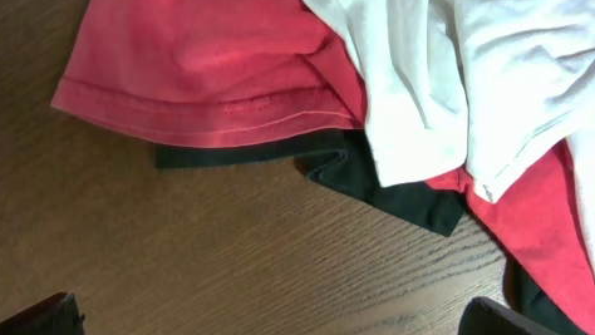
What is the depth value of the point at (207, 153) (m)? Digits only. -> 0.198
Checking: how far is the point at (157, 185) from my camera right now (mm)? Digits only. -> 202
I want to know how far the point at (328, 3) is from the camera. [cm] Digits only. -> 18.3
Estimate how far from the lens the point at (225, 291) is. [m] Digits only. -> 0.208
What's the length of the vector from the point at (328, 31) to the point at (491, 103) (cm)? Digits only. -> 7.8
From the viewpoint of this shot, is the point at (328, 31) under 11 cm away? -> no
